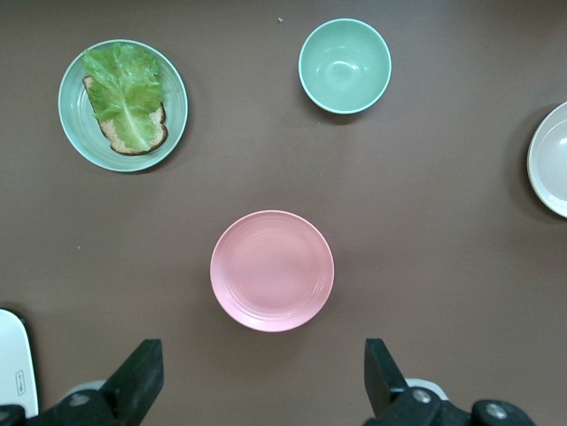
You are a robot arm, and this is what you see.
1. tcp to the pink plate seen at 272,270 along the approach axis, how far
15.8 inches
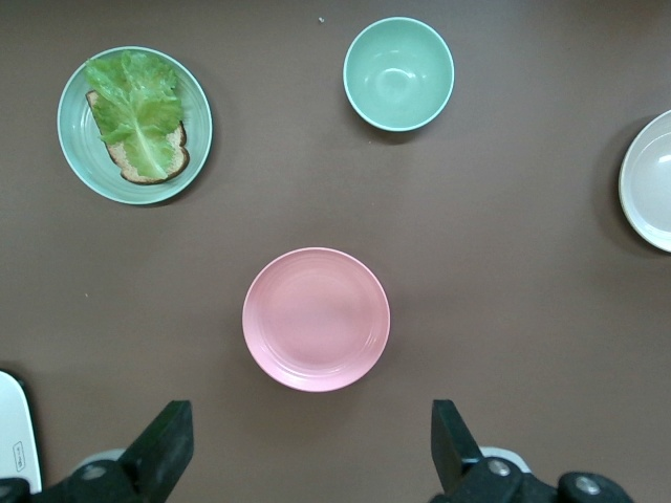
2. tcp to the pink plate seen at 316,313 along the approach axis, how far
15.7 inches
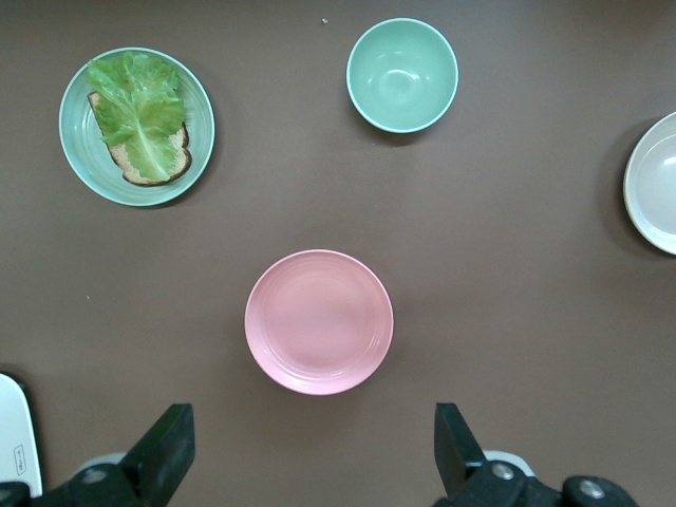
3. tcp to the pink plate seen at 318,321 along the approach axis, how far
15.7 inches
